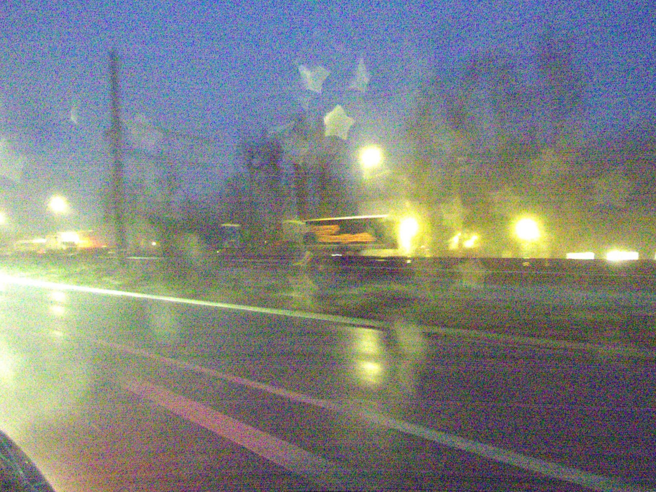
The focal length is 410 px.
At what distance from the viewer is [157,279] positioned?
15822 mm

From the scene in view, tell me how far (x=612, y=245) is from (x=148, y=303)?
200 ft

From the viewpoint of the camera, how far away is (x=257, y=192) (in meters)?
59.0

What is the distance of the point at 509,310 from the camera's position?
7.84 metres

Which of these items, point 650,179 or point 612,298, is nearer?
point 612,298

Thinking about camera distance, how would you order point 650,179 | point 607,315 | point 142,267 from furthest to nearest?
point 650,179 > point 142,267 > point 607,315

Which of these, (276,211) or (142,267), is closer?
(142,267)

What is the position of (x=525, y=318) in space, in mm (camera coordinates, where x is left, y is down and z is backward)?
(-3621, 1299, -7484)

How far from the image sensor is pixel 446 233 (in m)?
50.0

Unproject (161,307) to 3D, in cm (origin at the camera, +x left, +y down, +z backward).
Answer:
(444, 158, -1095)

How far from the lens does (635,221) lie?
52933 mm

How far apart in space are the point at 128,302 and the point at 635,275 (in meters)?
13.4

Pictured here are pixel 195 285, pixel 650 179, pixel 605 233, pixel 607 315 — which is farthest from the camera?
pixel 605 233

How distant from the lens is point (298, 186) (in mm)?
54736

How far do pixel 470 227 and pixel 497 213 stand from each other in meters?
4.19

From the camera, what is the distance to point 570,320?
277 inches

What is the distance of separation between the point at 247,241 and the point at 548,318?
5326cm

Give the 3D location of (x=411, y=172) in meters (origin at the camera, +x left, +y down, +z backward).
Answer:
(-8.56, -7.29, -41.95)

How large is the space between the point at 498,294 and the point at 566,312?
6.98 ft

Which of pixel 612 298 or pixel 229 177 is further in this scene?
pixel 229 177

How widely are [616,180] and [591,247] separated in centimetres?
2024

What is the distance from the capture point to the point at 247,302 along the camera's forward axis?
10.6 m

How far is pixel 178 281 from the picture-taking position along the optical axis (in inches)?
588
